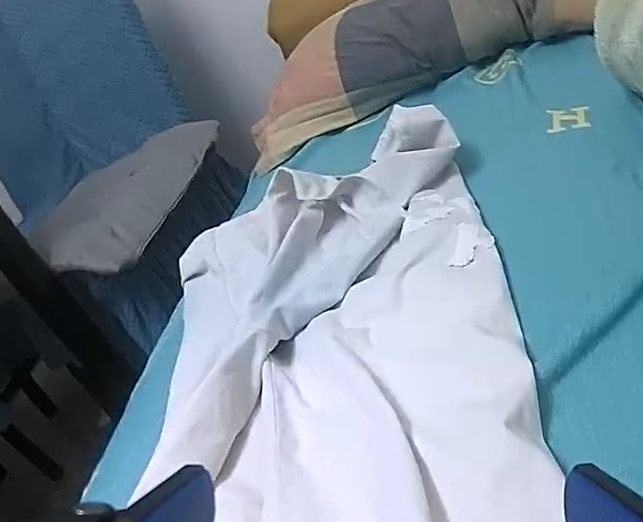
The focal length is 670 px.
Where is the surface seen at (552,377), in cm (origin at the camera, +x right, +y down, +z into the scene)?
(12.6, 6.3, 34.7)

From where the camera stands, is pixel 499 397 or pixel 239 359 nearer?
pixel 499 397

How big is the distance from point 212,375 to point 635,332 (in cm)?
28.0

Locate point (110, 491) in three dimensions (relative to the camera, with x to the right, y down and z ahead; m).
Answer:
(-0.177, 0.185, 0.509)

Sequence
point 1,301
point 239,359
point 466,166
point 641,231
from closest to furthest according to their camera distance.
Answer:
point 641,231 → point 239,359 → point 466,166 → point 1,301

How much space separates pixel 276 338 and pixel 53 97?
1146 millimetres

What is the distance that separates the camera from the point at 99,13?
120.3 centimetres

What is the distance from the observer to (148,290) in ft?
3.655

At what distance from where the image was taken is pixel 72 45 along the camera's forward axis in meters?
1.273

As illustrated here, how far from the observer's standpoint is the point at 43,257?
3.384 ft

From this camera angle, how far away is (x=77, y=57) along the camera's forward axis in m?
1.285

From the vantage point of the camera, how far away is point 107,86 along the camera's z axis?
4.235ft

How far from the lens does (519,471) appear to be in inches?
11.73

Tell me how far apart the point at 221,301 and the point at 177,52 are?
1077 mm

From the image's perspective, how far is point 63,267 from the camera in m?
1.005

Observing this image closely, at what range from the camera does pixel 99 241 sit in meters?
1.027

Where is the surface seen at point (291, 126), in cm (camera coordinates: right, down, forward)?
(-4.2, -18.0, 88.4)

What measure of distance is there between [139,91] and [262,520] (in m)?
1.079

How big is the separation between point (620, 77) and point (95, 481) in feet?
1.878

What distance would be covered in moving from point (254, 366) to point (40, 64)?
3.844 feet

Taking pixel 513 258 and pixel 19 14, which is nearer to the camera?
pixel 513 258

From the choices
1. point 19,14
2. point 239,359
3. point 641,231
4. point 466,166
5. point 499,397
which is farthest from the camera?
point 19,14

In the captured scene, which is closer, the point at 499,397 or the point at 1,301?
the point at 499,397
